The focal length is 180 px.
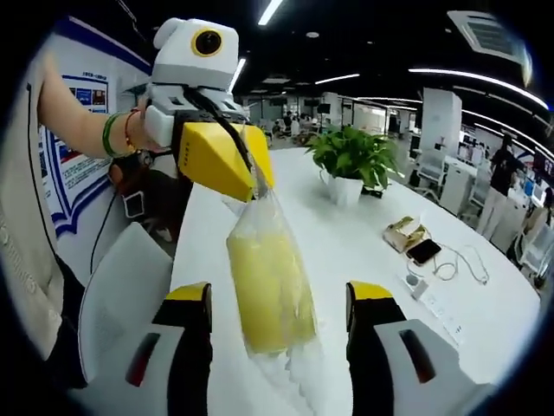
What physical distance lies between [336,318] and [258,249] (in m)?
0.346

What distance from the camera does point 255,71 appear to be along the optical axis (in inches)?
160.28

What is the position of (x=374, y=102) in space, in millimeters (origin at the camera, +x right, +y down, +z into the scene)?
(3109, -3296, 4613)

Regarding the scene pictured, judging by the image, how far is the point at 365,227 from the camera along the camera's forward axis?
0.599 meters

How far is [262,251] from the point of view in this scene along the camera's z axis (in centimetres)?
8.0

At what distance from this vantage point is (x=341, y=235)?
0.571 m

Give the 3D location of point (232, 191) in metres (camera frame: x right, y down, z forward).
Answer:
(-0.020, -0.006, 0.078)

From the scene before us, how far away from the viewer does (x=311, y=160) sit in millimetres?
1421

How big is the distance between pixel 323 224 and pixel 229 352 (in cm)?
49.5

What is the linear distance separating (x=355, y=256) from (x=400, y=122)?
5.800 meters

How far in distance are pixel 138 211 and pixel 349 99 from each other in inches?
247.37

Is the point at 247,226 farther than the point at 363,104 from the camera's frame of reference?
No

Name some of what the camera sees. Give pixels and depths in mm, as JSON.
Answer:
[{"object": "long white table", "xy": [363, 251], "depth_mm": 491}, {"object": "yellow silicone block", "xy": [270, 290], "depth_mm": 77}, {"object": "potted plant", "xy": [348, 160], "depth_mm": 581}]

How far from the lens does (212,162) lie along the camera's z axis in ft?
0.251

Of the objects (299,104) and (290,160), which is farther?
(299,104)

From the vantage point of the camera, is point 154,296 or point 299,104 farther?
point 299,104

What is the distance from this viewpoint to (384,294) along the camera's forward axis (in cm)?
7.5

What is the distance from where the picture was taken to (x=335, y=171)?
0.668 meters
